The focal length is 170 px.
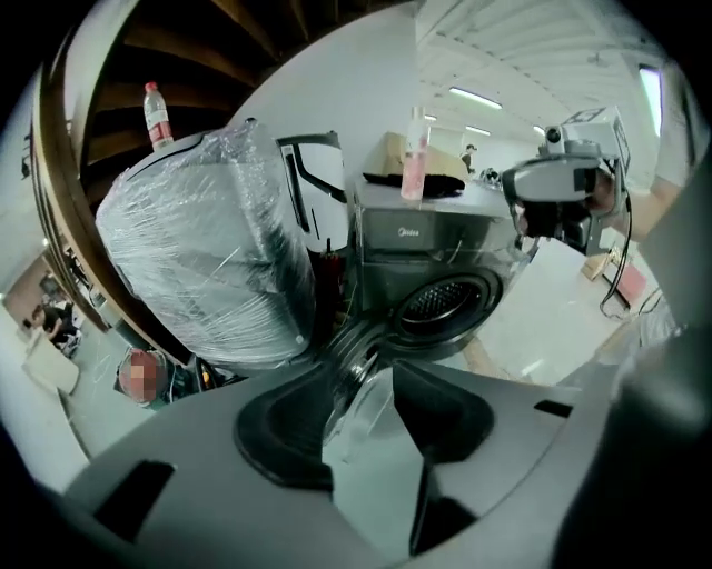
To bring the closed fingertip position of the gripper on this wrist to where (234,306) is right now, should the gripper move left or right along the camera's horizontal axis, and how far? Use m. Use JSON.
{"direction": "left", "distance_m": 0.394}

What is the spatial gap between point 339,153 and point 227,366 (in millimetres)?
1445

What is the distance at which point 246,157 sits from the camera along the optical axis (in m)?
0.312

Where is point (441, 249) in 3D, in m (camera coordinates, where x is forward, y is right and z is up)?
(0.385, 0.204, 0.080)

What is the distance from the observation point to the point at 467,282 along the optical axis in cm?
47.9

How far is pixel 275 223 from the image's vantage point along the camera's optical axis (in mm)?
463

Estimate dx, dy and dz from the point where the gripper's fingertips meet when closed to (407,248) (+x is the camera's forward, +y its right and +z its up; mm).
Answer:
(278, 110, 134)

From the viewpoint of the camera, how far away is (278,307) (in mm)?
538

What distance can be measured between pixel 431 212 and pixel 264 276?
48.0 centimetres

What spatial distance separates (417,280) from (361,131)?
58.87 inches

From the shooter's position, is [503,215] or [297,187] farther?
[297,187]

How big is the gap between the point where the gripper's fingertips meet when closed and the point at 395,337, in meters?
0.583

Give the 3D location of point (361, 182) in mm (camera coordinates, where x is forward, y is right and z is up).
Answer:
(553, 10, 359)

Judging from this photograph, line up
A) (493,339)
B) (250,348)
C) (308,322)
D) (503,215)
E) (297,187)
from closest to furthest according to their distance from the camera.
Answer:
(503,215)
(250,348)
(308,322)
(297,187)
(493,339)

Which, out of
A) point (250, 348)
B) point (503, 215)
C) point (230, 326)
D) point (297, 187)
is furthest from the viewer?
point (297, 187)

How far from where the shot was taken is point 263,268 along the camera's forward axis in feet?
1.507

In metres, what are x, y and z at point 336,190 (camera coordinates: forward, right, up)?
(1.063, -0.149, 0.629)

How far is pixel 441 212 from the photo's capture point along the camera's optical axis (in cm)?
32.9

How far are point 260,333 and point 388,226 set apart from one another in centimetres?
56.6

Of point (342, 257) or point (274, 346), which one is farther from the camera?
point (342, 257)

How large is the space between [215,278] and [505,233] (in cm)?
80.0

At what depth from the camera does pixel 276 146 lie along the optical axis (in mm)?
497

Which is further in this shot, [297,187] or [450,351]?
[297,187]

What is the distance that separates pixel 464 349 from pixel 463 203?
879 mm

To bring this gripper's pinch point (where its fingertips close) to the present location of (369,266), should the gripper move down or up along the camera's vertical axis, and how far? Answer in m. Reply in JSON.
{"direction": "up", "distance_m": 0.094}

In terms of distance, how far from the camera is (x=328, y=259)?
952mm

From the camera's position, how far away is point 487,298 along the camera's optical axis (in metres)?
0.543
